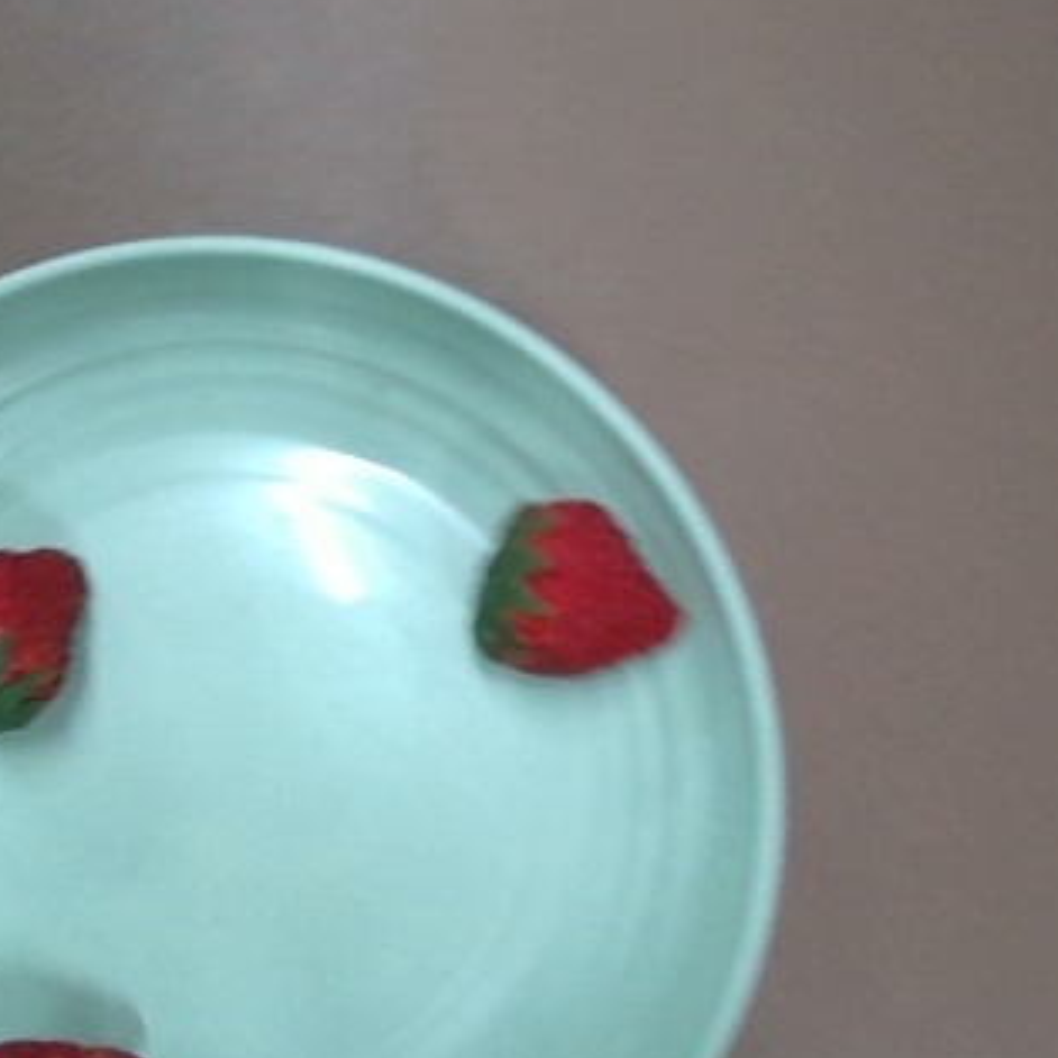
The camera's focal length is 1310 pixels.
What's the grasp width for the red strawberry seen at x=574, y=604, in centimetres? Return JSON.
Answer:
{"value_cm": 3}
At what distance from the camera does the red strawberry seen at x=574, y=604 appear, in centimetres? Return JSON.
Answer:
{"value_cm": 23}
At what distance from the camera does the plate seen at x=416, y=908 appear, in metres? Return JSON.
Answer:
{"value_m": 0.25}
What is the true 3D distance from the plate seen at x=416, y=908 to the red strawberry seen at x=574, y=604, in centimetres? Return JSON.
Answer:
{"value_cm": 7}
